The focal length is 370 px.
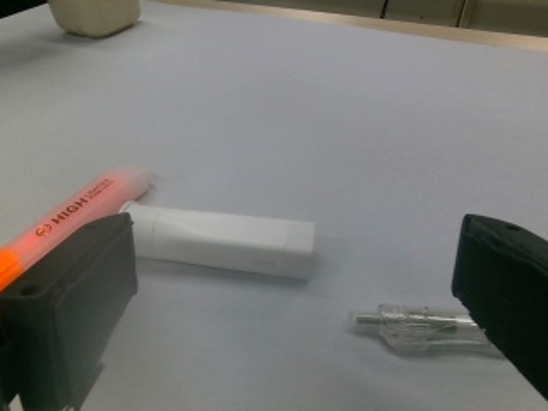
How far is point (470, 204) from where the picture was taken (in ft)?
0.650

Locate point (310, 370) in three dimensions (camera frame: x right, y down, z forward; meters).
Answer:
(0.013, 0.061, 0.137)

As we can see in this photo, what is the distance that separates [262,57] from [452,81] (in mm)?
166

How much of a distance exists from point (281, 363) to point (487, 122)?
0.707 ft

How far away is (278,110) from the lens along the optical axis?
0.277 meters

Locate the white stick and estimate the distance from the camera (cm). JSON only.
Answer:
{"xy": [223, 240], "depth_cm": 15.9}

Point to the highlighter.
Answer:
(41,245)

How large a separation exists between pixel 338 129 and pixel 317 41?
0.529 feet

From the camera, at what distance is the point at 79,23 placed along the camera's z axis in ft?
1.327

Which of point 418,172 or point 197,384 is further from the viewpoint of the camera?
point 418,172

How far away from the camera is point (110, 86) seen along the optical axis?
0.320m

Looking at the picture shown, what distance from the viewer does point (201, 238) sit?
0.523 ft

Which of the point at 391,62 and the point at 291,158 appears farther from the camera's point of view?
the point at 391,62

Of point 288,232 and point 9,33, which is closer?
point 288,232

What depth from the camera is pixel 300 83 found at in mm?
308

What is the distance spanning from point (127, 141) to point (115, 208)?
78mm

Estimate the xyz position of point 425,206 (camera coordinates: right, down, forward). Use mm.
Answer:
(79, 0, 198)

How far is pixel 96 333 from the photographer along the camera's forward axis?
69 mm

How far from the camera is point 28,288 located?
59 millimetres
